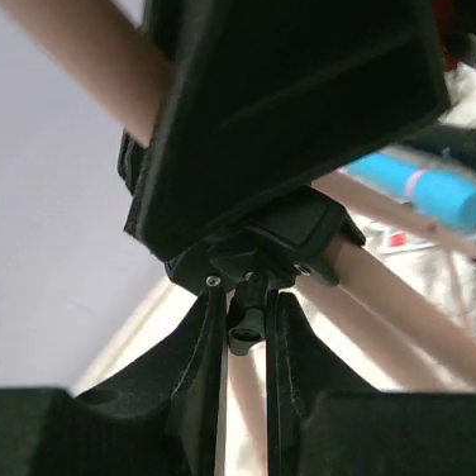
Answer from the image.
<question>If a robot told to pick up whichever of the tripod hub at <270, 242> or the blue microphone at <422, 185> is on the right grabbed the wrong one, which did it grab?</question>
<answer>the tripod hub</answer>
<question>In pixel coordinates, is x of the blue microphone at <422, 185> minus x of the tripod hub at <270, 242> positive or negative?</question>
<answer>positive</answer>
